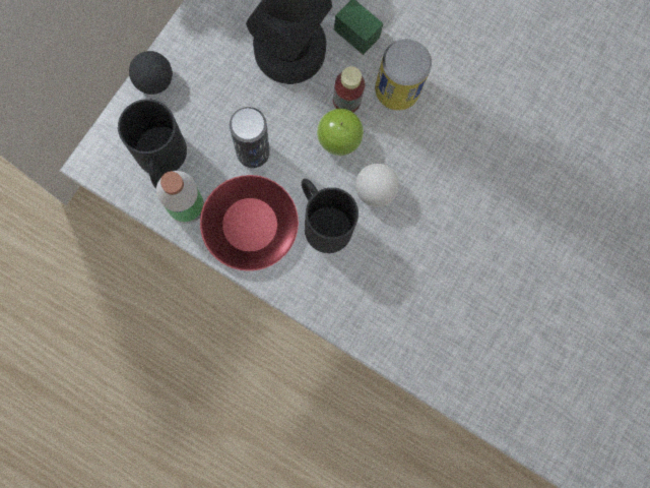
est. distance the bottle near x=348, y=89 to the plate near x=249, y=223: 0.254 m
line length the block near x=358, y=26 to the ball near x=377, y=185: 0.264 m
the bottle near x=348, y=89 depth (from camera): 1.099 m
the plate near x=249, y=223 depth value: 1.133 m
the block near x=358, y=26 camera range: 1.152 m
distance from the spot at pixel x=344, y=125 to the spot at pixel x=431, y=40: 0.239 m
